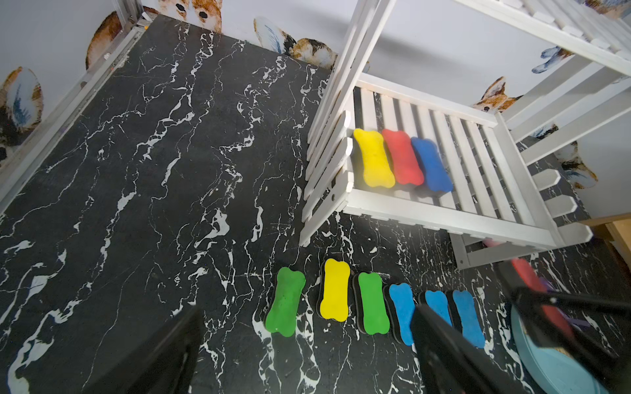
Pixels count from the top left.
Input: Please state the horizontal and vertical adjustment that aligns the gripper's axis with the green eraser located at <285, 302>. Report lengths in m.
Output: The gripper should go 0.029 m left and 0.149 m down.
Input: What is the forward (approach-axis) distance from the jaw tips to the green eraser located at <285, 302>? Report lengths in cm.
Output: I'd say 12.4 cm.
